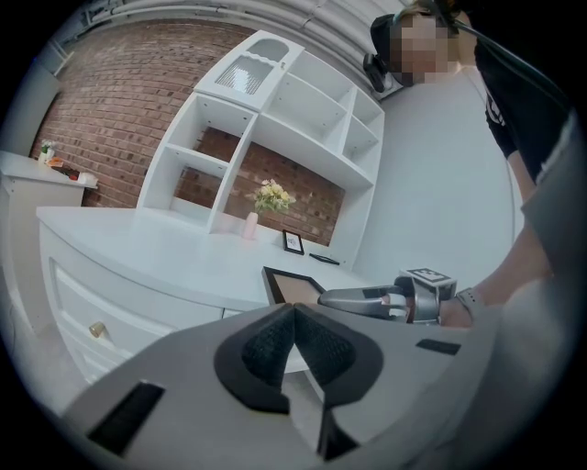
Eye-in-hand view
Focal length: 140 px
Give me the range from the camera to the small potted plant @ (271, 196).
In this image, the depth of the small potted plant @ (271, 196) is roughly 601 millimeters.
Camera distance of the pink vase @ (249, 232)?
From the viewpoint of this photo, the pink vase @ (249, 232) is 594 millimeters away.
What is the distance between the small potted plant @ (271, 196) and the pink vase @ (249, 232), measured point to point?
Between the small potted plant @ (271, 196) and the pink vase @ (249, 232), the distance is 186 millimeters.
